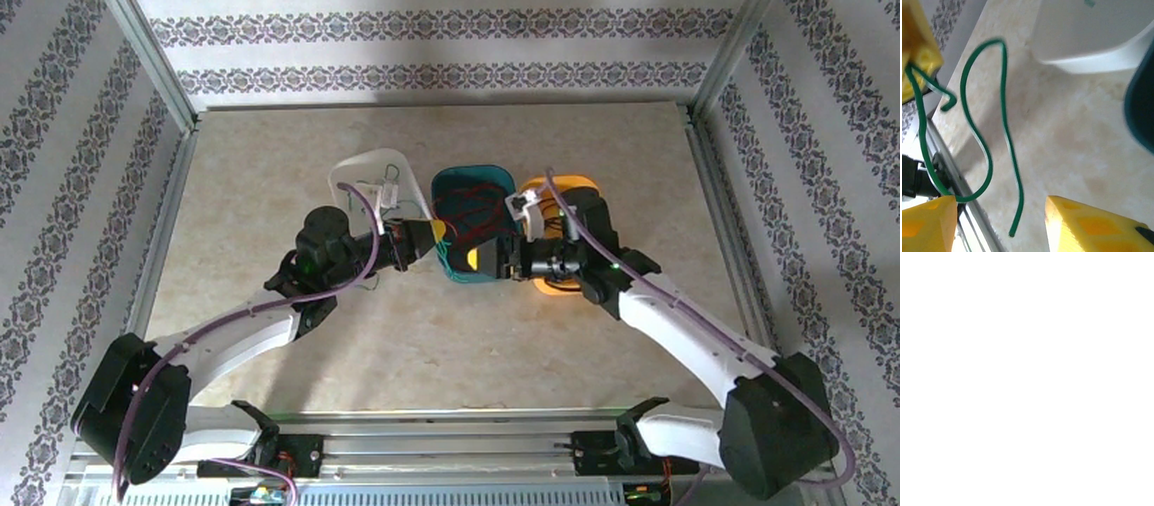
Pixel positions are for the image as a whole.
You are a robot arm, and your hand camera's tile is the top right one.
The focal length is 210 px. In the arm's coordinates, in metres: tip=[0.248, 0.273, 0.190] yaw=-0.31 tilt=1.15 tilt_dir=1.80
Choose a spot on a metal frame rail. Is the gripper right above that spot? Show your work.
Metal frame rail: at (970, 226)
Spot straight below the gripper: (1137, 216)
Offset right in the image ≈ -0.282 m
Offset up in the image ≈ -0.005 m
Image right, in the arm's axes = (cos(yaw), sin(yaw)) = (cos(-0.31), sin(-0.31)) = (0.952, -0.305)
Image up, in the arm's axes = (-sin(yaw), cos(yaw)) = (0.305, 0.952)
Move = offset right × image right + offset up × image up = -0.282 × (0.952, -0.305) + (-0.005) × (0.305, 0.952) = (-0.270, 0.081) m
Goal = tip + move = (0.248, 0.273) + (-0.270, 0.081) = (-0.022, 0.354) m
Length of the move = √((-0.270)² + 0.081²) = 0.282 m
Lined up (within 0.02 m)? 0.282 ≥ 0.02, so no
